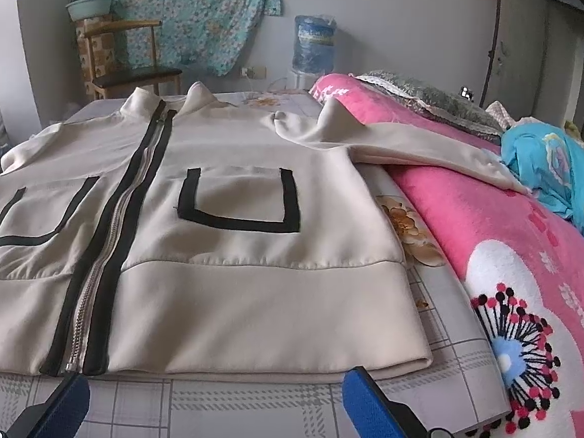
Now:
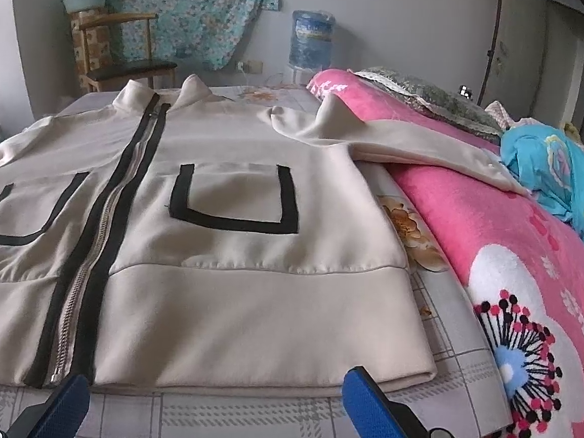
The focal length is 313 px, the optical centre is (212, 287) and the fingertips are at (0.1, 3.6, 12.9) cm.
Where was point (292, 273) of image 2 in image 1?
[294, 268]
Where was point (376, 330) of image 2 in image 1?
[375, 321]
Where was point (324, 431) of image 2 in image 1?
[326, 416]
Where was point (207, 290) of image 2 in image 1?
[214, 284]
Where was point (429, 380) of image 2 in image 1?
[426, 366]
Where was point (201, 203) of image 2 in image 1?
[207, 205]
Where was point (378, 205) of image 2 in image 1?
[377, 204]
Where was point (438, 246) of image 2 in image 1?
[436, 243]
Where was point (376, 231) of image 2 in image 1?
[374, 229]
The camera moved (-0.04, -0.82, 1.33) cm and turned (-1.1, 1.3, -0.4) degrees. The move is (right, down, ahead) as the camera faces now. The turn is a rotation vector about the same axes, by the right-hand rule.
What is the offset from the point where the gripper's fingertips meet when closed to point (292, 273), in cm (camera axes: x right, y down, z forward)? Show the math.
Match in image 1: (294, 268)
Lens distortion: small
Without the rotation = (294, 268) rotated by (1.1, -1.3, 0.4) degrees = (287, 263)
Disparity in y = 263 - 273 = -10 px
Pixels from centre = 263 - 287 = -24 px
Depth = (focal length * move down - pixels from centre * move ahead) / disparity = (313 * (-0.82) - (-24) * 1.33) / (-10) = (-256.66 - (-31.92)) / (-10) = -224.74 / (-10) = 22.5 cm
Right of the camera ~ 5.9 cm
Down from the camera ~ -1.1 cm
Offset = (right, down, depth) - fingertips = (5.9, -1.1, 22.5) - (0.1, 3.6, 12.9) = (5.8, -4.7, 9.6) cm
Between the fingers? no
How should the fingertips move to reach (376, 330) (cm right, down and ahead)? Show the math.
Match in image 1: (375, 321)
Lens distortion: too large to triangulate
Depth ~ 18.4 cm
Right of the camera ~ 10.8 cm
Down from the camera ~ 2.8 cm
Offset = (right, down, depth) - fingertips = (10.8, 2.8, 18.4) - (0.1, 3.6, 12.9) = (10.7, -0.8, 5.5) cm
Between the fingers? no
